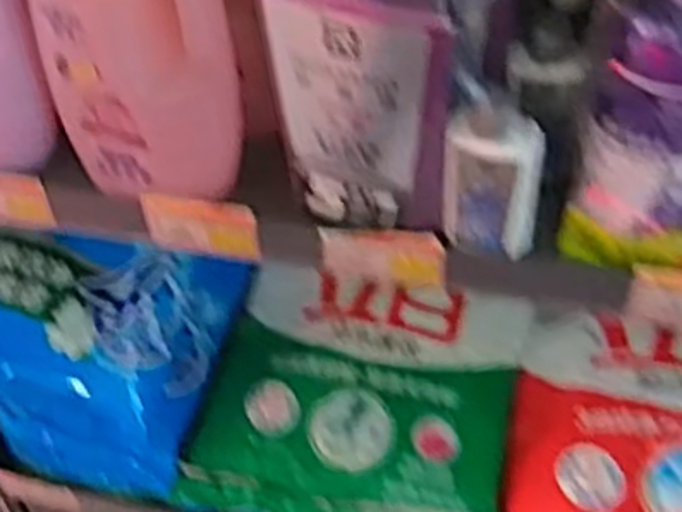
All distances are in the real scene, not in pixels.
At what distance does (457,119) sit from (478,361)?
37.7 centimetres

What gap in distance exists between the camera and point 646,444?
0.86 m

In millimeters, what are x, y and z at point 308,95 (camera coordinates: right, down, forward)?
(-18, -89, 592)

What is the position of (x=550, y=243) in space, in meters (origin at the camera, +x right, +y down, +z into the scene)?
(0.124, -0.008, 0.646)

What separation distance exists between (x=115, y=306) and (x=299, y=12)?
39.8cm

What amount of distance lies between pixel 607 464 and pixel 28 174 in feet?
1.62

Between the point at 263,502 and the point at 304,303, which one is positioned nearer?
the point at 263,502

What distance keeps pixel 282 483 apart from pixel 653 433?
0.979 ft

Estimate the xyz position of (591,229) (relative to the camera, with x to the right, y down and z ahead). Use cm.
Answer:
(14.1, -1.5, 61.7)

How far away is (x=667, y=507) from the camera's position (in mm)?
838

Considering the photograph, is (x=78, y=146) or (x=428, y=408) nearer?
(x=78, y=146)

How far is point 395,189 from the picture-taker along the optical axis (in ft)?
2.03

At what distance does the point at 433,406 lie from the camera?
2.922 feet

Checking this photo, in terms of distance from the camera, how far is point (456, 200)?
62.2 cm

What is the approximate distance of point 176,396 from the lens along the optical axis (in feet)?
2.90

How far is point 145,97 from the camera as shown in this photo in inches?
24.20

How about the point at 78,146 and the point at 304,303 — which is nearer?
the point at 78,146

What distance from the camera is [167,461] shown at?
0.87m

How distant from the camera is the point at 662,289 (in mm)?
621

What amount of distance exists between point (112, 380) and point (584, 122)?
442 millimetres

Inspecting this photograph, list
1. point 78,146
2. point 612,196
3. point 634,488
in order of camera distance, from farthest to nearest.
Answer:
point 634,488 → point 78,146 → point 612,196

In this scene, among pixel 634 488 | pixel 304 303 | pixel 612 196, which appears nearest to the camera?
pixel 612 196

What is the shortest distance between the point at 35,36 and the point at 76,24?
0.05 meters
